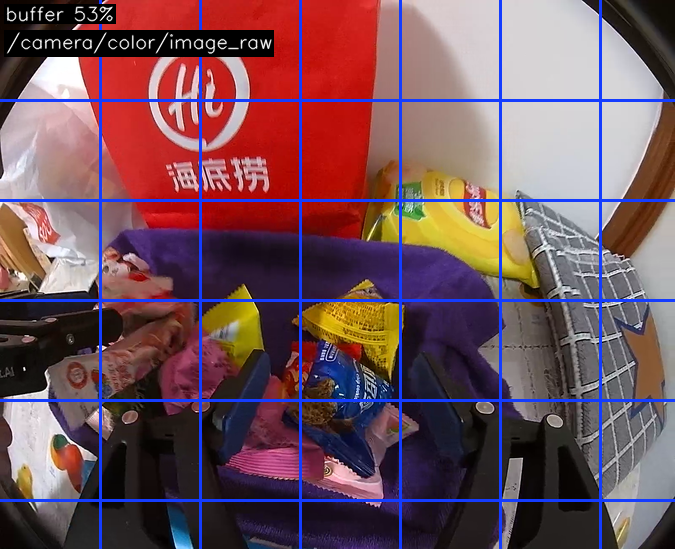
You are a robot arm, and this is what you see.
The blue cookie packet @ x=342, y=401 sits 11.7cm from the camera.
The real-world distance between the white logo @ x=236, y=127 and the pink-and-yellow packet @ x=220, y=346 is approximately 12.9cm.
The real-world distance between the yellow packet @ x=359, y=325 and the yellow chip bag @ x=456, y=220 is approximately 13.9cm.
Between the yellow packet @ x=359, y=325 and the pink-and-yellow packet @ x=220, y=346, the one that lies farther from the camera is the yellow packet.
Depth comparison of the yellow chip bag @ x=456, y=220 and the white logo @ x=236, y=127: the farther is the yellow chip bag.
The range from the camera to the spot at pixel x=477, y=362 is 14.1cm.
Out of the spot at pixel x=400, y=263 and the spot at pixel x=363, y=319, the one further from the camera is the spot at pixel x=400, y=263.
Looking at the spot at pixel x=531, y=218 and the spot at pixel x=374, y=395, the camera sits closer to the spot at pixel x=374, y=395.
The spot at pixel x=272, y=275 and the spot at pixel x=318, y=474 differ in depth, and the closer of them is the spot at pixel x=318, y=474.
